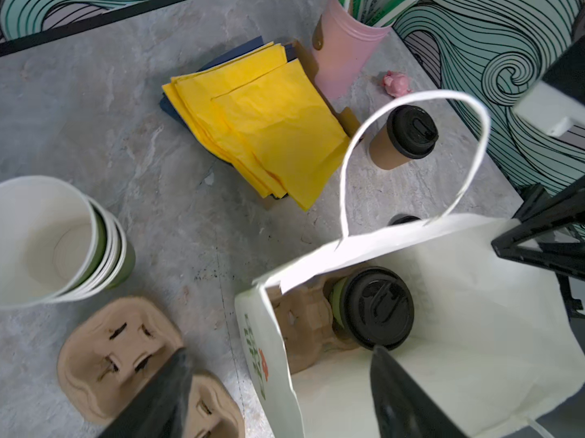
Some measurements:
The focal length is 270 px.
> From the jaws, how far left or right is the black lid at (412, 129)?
Right: 0.216 m
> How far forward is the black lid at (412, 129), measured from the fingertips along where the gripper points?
Roughly 0.375 m
